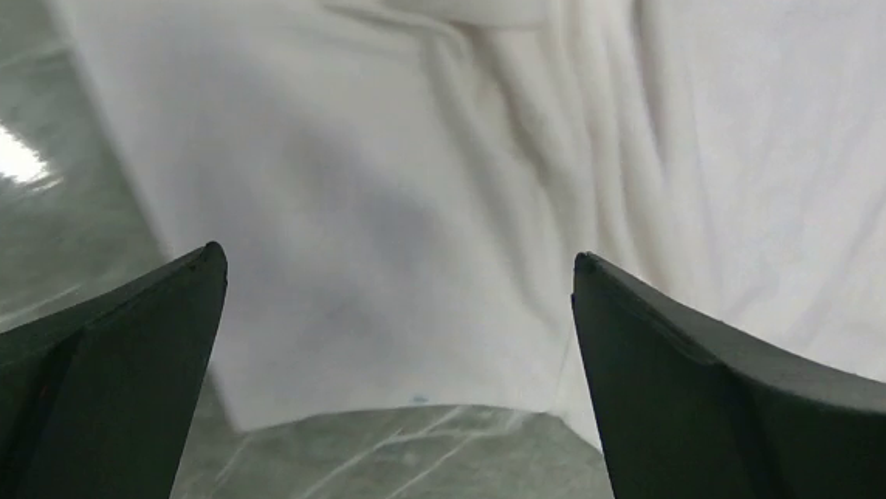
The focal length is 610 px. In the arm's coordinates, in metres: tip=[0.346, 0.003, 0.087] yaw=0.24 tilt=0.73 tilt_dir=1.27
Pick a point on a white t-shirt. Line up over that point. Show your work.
White t-shirt: pixel (431, 106)
Going straight down, the gripper lands at: (313, 186)
Error right in the picture ≈ 0.047 m
Error up in the picture ≈ 0.027 m
Picture right, in the arm's axes = (cos(yaw), sin(yaw)) = (cos(0.24), sin(0.24)) = (0.971, 0.238)
Picture up, in the arm's axes = (-sin(yaw), cos(yaw)) = (-0.238, 0.971)
Move = error right × picture right + error up × picture up = 0.047 × (0.971, 0.238) + 0.027 × (-0.238, 0.971) = (0.039, 0.037) m
Target = tip + move = (0.346, 0.003) + (0.039, 0.037) = (0.385, 0.040) m
Distance to move = √(0.039² + 0.037²) = 0.054 m
Lined up before moving (within 0.02 m)? 0.054 ≥ 0.02, so no
